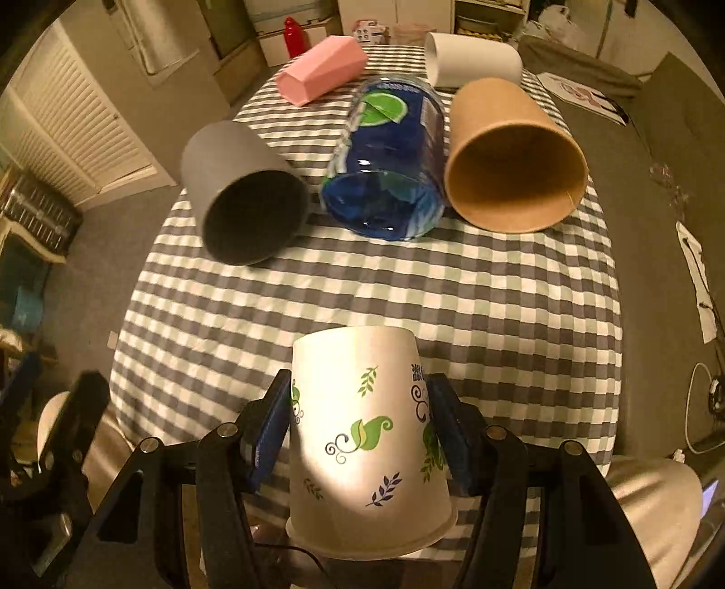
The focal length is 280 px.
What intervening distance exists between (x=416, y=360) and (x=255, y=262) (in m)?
0.126

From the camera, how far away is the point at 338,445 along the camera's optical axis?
0.259 feet

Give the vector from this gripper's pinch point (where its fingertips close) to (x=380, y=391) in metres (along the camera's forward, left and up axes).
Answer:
(-0.043, -0.004, 0.009)

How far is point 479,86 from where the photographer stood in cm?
13.3

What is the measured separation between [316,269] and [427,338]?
0.079 m

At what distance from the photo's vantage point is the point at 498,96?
11.6 cm

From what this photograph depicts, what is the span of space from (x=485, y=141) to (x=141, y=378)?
1.060 feet

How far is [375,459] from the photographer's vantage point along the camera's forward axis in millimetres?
77

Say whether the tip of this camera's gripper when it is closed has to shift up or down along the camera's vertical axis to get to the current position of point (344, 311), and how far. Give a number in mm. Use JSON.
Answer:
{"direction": "up", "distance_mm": 32}

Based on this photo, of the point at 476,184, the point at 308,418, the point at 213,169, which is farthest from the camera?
the point at 476,184

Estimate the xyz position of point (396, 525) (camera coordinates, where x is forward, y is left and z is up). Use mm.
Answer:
(69, -11, -71)

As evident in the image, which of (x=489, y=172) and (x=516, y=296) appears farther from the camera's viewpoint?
(x=489, y=172)

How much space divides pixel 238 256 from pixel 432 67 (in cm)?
30.6

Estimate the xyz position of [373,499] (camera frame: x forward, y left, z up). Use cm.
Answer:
(7.2, -0.3, -6.1)

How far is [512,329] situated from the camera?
145 mm

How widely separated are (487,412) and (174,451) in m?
0.144

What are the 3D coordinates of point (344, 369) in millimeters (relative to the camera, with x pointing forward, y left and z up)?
(88, 6, -21)

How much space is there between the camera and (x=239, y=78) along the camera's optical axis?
1165 mm

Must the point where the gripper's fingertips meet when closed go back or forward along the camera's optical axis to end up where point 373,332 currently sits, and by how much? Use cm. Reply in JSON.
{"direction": "back", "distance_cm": 3.5}

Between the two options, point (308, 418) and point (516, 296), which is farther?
point (516, 296)

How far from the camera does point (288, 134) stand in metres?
0.227

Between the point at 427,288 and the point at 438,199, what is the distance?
52mm

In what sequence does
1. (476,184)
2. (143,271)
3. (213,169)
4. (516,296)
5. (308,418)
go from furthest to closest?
1. (143,271)
2. (476,184)
3. (516,296)
4. (213,169)
5. (308,418)

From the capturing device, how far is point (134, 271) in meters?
0.861

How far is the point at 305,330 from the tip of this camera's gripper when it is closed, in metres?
0.051

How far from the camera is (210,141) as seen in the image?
14.1 centimetres

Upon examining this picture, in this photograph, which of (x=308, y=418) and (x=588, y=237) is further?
(x=588, y=237)
